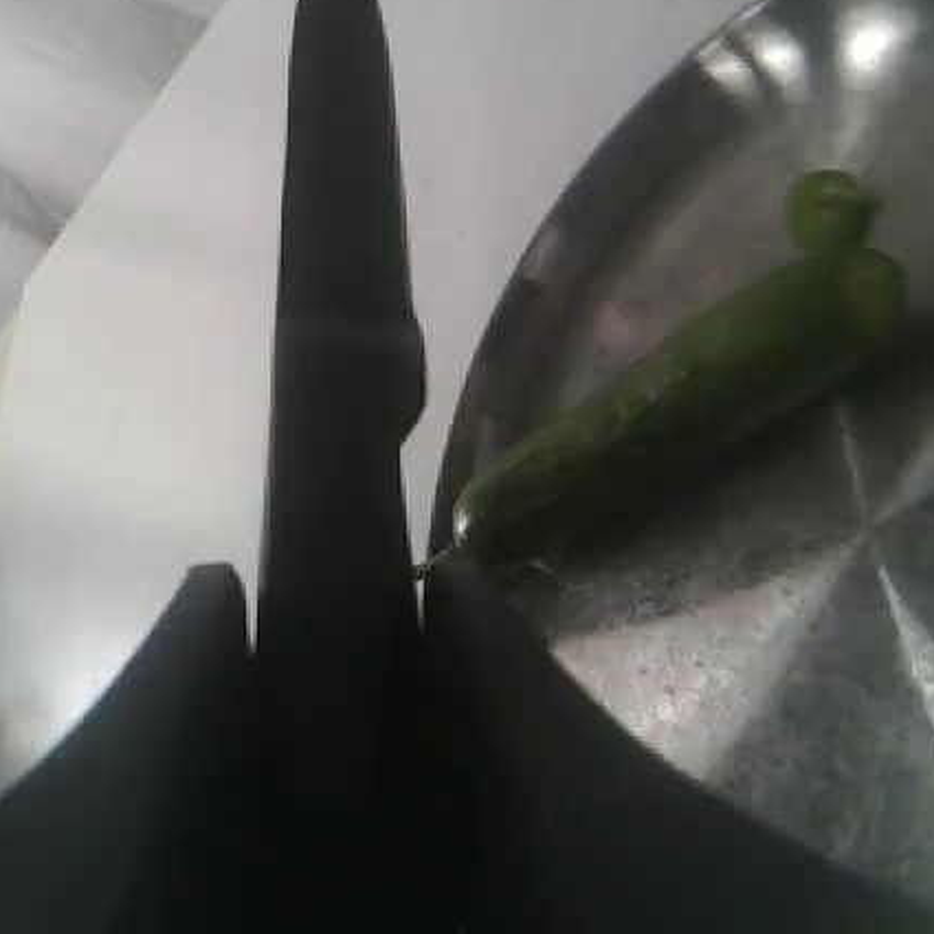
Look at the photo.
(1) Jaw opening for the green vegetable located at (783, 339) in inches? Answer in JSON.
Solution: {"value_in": 1.1}
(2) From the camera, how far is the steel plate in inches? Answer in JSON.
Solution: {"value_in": 9.1}
